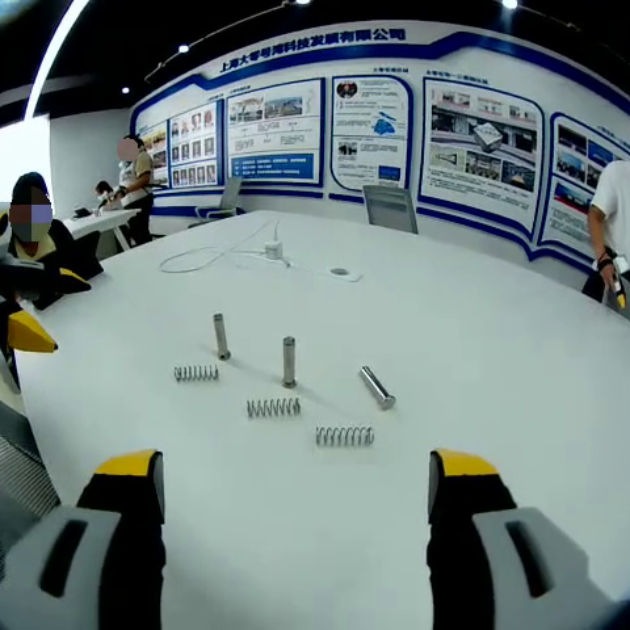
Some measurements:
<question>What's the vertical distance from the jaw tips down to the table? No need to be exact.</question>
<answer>around 94 mm</answer>
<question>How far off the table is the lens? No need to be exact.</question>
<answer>around 213 mm</answer>
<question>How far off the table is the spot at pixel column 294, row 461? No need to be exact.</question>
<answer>around 0 mm</answer>
